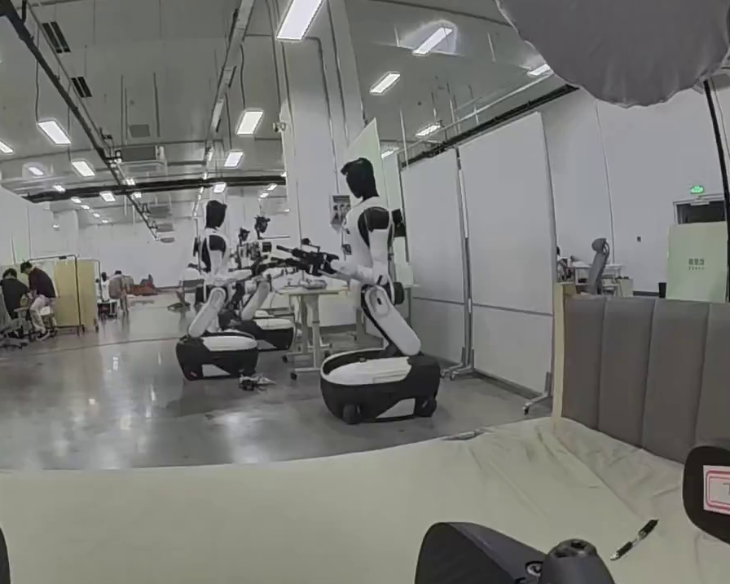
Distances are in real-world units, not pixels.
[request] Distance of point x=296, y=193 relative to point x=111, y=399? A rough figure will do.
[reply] My estimate is 388 centimetres.
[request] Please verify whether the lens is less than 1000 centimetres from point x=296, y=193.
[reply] yes
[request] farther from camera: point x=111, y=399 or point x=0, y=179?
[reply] The more distant is point x=0, y=179.
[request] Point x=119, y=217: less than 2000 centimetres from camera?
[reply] yes
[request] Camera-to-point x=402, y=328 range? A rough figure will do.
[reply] Looks like 286 centimetres.
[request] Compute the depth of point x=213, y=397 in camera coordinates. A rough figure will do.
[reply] Depth: 333 centimetres.
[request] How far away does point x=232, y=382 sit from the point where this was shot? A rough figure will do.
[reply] I'd say 379 centimetres.
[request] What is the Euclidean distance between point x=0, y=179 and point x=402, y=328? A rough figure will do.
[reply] About 777 centimetres apart.
